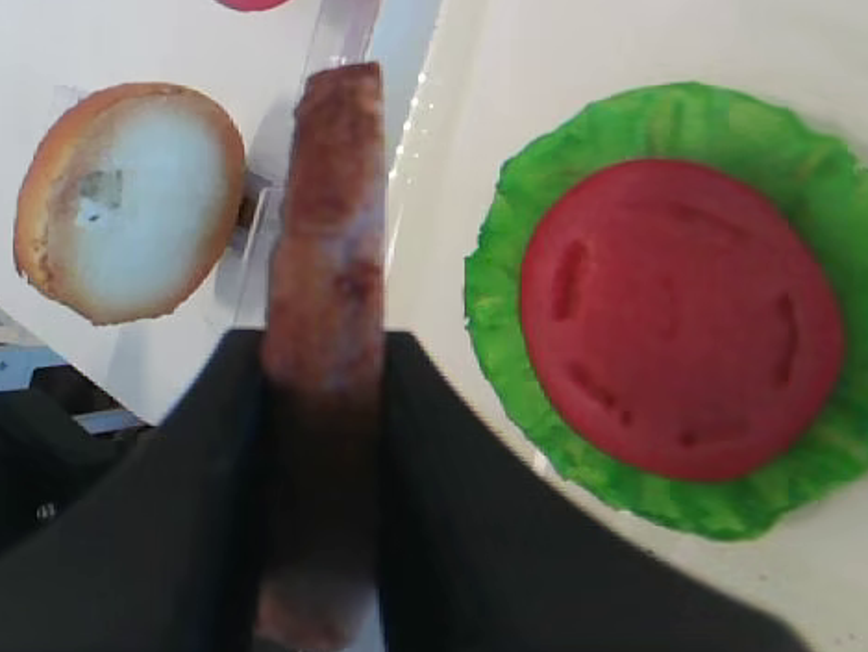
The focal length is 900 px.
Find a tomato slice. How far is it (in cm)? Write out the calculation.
Location: (682, 315)
Edge pixels: (561, 415), (791, 228)
Apparent size = √((791 - 561)² + (415 - 228)²) = 296 px
Real size ≈ 7.9 cm
Distance from the camera = focal length · real size / apparent size = 900 · 7.9 / 296 = 24.0 cm
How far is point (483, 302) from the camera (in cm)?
28.2
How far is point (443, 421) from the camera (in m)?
0.092
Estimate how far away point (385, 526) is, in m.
0.100
